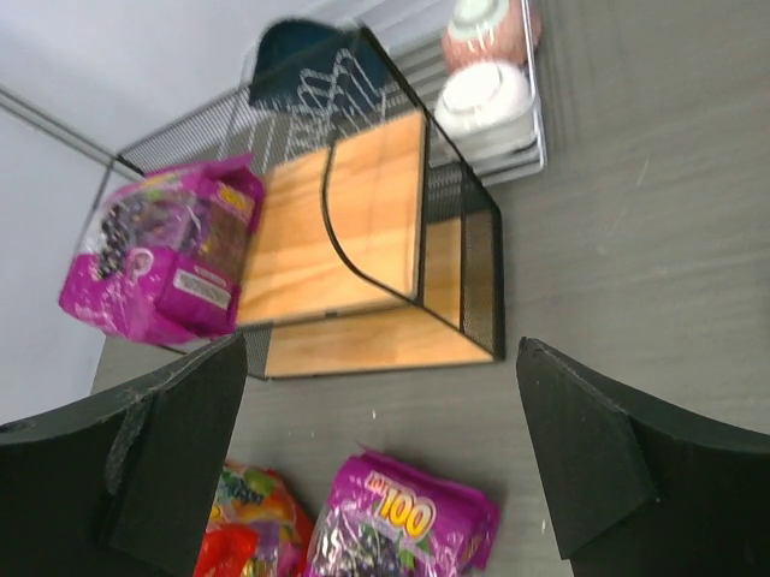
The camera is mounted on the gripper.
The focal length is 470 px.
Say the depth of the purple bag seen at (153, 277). 336 mm
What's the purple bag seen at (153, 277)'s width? 136 mm
